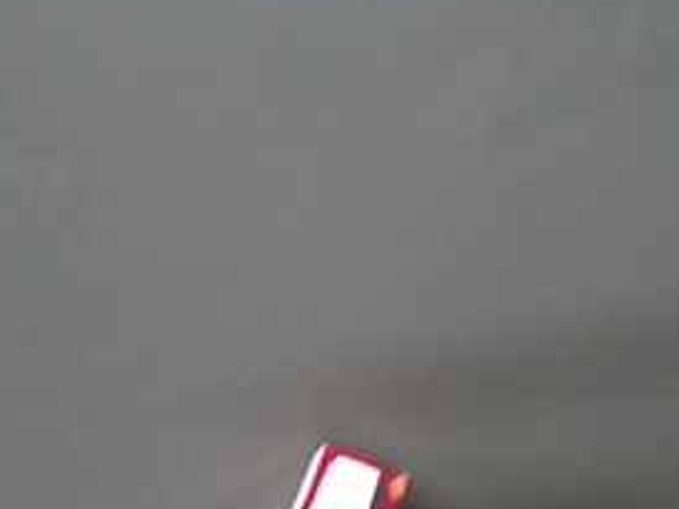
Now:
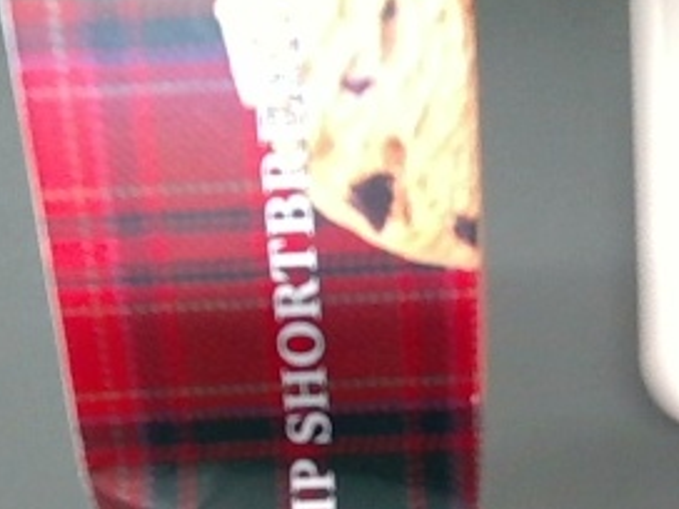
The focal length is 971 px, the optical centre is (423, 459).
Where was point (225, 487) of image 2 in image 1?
moved
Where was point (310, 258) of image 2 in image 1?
moved
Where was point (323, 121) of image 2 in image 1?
moved
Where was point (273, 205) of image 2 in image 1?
moved
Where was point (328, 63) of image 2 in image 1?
moved
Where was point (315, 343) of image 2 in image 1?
moved
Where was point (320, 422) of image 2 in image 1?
moved
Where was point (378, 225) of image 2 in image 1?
moved
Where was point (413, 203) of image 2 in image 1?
moved
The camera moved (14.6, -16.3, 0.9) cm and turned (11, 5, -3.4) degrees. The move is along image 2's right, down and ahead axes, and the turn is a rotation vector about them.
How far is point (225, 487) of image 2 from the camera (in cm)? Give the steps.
In image 1: it moved, so can't triangulate
Depth by eye ~ 9.1 cm
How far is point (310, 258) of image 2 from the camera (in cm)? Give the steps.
In image 1: it moved, so can't triangulate
Depth by eye ~ 8.6 cm
